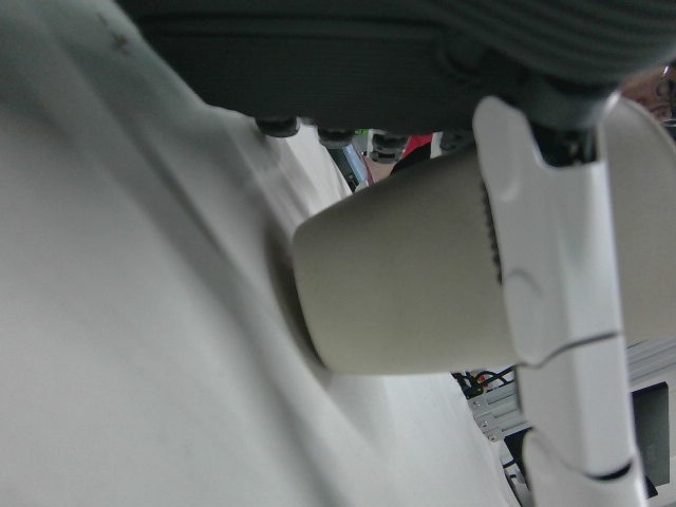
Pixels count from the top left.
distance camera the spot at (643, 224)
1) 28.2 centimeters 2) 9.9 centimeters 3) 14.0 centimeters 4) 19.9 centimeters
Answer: 2) 9.9 centimeters
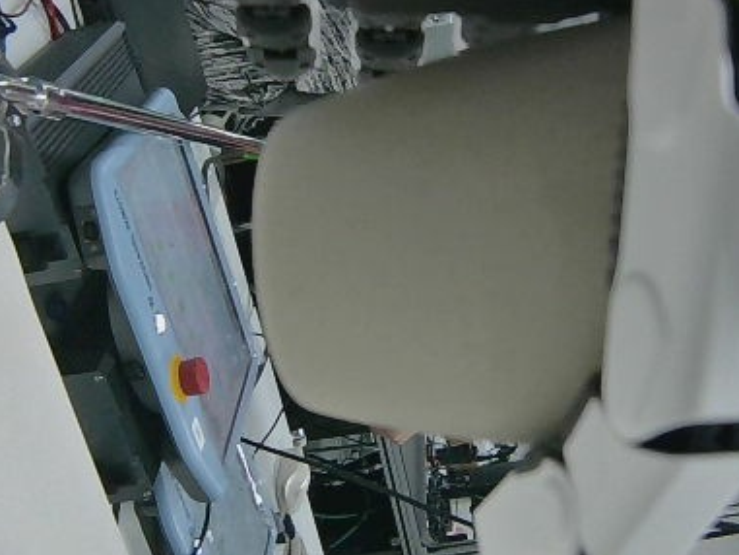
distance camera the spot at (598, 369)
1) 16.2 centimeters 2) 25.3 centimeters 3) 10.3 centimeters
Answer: 3) 10.3 centimeters
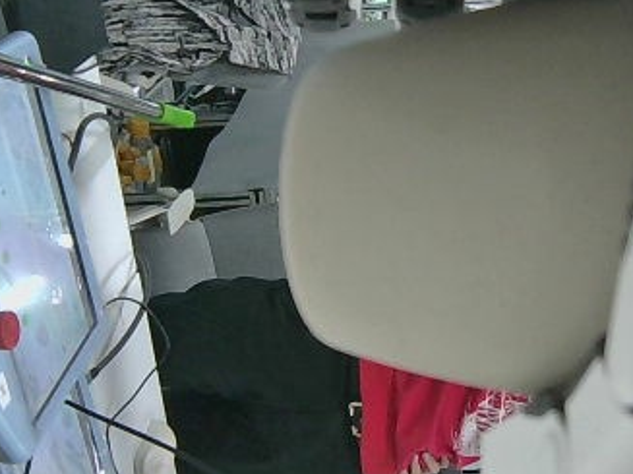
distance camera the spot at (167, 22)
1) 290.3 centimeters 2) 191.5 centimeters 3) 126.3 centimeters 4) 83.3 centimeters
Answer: 2) 191.5 centimeters
